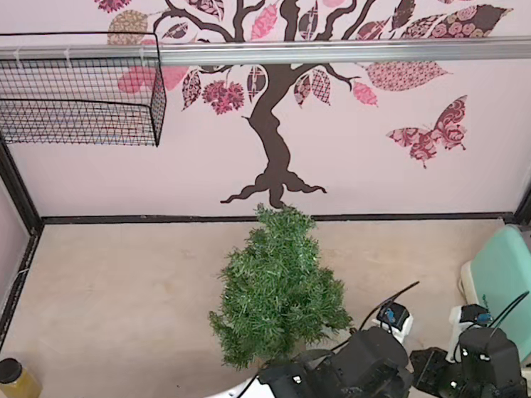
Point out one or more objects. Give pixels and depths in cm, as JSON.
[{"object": "black wire basket", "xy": [129, 105], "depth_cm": 83.9}]
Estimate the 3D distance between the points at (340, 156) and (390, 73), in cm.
21.7
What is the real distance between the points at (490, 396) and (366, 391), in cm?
17.1
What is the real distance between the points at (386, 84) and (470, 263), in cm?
41.3
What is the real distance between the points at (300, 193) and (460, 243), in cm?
39.2
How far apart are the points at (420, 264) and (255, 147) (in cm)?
45.0
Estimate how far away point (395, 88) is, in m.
1.05
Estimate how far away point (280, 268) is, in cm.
73.8
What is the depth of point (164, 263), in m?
1.17
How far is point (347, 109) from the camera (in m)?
1.08
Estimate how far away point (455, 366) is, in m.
0.74
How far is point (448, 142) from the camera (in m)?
1.16
